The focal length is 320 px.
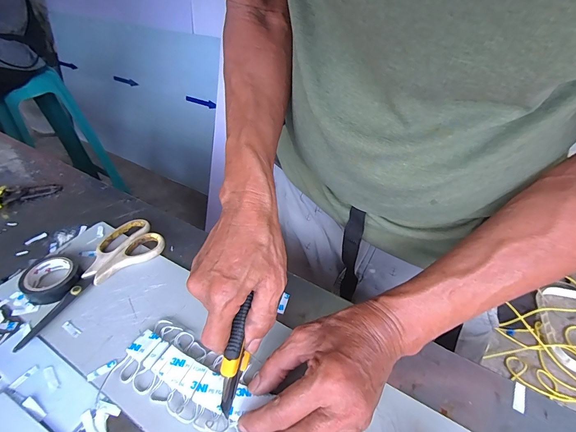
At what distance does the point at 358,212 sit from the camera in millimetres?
364

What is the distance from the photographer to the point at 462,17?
0.535 feet

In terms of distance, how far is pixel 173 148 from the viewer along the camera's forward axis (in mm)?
1855

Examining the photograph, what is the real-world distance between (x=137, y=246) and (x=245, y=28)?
0.290 meters

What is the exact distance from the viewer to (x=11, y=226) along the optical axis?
455 millimetres

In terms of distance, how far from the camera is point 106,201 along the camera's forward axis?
0.499m

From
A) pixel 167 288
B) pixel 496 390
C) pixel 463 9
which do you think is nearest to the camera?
pixel 463 9

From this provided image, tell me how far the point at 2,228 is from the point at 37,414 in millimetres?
302

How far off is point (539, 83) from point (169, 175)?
6.124ft

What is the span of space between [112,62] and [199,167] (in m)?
0.735

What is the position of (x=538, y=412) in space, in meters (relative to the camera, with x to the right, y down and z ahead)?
(0.211, 0.165, 0.270)

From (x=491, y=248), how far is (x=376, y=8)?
0.659 ft

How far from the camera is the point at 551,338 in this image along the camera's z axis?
1068 mm

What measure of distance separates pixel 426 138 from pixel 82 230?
446mm

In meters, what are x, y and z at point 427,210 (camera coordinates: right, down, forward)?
(0.126, -0.005, 0.291)

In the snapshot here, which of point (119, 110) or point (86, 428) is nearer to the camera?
point (86, 428)

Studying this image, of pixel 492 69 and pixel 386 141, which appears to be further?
pixel 386 141

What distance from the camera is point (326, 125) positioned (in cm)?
27.1

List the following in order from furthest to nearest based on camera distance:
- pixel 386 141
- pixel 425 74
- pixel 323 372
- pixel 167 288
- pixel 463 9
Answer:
pixel 167 288
pixel 386 141
pixel 323 372
pixel 425 74
pixel 463 9

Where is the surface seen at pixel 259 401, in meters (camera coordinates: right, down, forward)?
(-0.024, 0.155, 0.267)

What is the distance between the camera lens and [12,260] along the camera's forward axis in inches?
16.05

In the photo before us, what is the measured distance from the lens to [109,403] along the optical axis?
27.8 centimetres

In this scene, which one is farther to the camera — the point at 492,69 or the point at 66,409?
the point at 66,409
